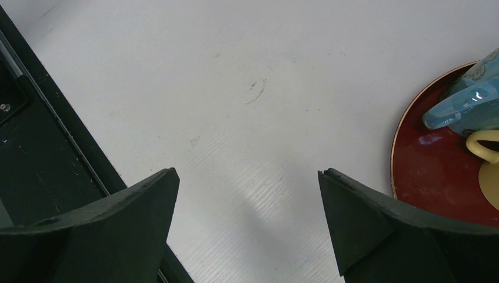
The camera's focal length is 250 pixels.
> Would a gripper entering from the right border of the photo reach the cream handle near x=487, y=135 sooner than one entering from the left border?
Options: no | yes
yes
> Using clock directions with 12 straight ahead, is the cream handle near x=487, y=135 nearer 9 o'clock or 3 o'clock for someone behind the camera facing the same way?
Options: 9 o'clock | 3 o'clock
3 o'clock
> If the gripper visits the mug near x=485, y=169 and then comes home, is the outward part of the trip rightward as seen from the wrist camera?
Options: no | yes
yes
